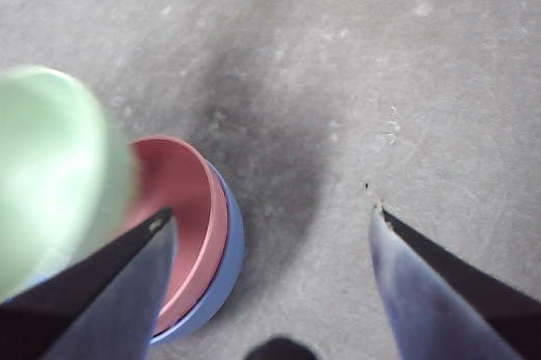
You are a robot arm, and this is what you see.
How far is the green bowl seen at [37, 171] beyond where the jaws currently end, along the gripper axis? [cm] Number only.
17.2

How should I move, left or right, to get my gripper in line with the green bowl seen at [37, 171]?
left

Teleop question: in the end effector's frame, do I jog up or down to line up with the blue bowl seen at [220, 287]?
down

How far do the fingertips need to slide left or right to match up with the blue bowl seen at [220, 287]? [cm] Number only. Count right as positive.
-3.5

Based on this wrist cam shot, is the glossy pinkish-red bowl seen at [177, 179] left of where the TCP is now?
yep

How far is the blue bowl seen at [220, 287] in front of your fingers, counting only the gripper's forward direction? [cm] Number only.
13.7

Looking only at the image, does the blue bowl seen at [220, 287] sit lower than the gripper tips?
yep

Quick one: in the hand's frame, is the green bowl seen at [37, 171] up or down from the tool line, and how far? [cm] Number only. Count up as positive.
-7.0

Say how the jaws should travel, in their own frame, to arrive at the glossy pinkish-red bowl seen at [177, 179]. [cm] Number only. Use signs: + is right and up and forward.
(-7.7, -10.0, 21.7)

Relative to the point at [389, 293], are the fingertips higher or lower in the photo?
higher

